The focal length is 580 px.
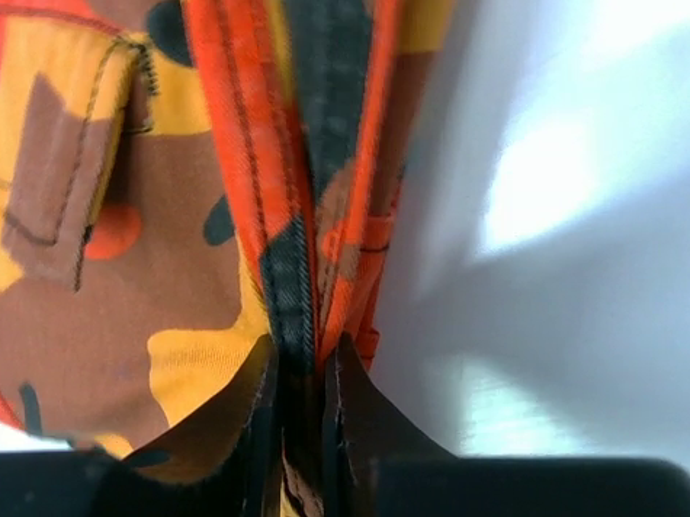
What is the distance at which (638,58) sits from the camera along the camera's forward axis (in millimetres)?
111

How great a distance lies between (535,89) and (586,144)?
0.051ft

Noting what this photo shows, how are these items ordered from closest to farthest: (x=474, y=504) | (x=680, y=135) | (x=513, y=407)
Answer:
(x=474, y=504) < (x=680, y=135) < (x=513, y=407)

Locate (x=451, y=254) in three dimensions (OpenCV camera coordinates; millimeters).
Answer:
(26, -1, 142)

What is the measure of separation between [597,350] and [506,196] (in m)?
0.040

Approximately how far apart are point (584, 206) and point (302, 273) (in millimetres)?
61

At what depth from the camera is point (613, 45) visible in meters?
0.112

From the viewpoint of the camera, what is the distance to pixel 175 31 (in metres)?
0.135

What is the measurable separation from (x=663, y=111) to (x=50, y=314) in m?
0.186

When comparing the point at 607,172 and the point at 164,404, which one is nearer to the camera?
the point at 607,172

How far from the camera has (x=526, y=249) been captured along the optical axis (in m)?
0.132

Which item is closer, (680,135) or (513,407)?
(680,135)

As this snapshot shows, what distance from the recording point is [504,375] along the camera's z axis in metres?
0.143

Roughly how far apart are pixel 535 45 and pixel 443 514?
11.1 centimetres

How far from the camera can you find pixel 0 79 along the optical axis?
0.571ft

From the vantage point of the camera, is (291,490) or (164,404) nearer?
(291,490)

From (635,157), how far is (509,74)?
0.031 m

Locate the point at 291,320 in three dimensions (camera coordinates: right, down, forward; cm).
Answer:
(-1.1, 1.3, 11.7)

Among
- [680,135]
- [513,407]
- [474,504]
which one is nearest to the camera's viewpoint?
[474,504]

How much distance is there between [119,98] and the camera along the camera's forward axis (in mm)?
146

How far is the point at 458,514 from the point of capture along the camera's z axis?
0.031 meters

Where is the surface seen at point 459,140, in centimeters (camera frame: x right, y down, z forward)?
(2.6, -2.7, 13.3)

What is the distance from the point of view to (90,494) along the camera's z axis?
0.034 meters
